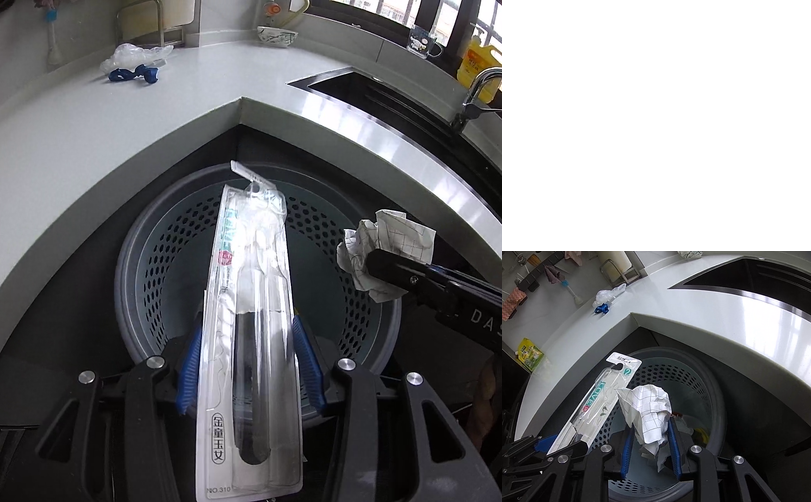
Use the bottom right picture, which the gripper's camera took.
Along the camera's viewing axis, the green-yellow pouch at pixel (x=530, y=355) is 21.7 inches out.
The estimated depth of the crumpled checked paper at pixel (x=649, y=409) from the camera is 4.2 inches.
The distance between the lens and the surface at (x=703, y=348) is 6.2 inches.
From the lens, the surface at (x=567, y=315) is about 24.4 inches away.
The camera sees the surface at (x=725, y=340) at a depth of 4.5 inches.
Measured point to point, the crumpled checked paper at pixel (x=649, y=409) and the surface at (x=703, y=348) are 3.8 inches apart.
In this image, the depth of the surface at (x=764, y=337) is roughly 3.7 inches.
